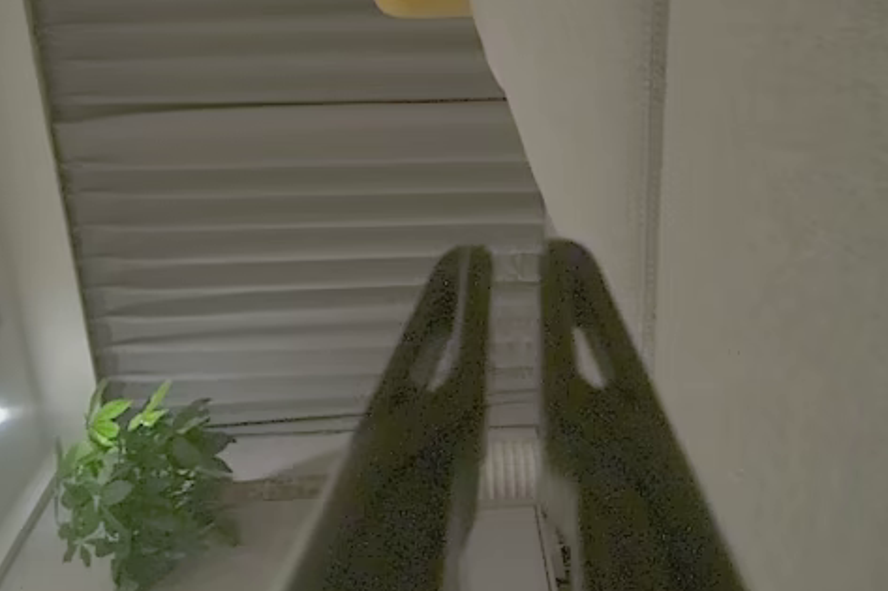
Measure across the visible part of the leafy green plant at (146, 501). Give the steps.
Real size ~ 62.2 cm
Edge pixels: (53, 505), (224, 498)
Apparent size = sqrt((224 - 53)**2 + (505 - 498)**2) = 171 px
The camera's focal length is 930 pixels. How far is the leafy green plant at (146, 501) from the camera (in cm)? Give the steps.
Distance = focal length * real size / apparent size = 930 * 62.2 / 171 = 338.3 cm
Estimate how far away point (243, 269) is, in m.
4.118
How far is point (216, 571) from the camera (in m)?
3.506
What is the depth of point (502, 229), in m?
4.104
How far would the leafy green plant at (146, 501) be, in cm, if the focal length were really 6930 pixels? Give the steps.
Distance = focal length * real size / apparent size = 6930 * 62.2 / 171 = 2520.7 cm
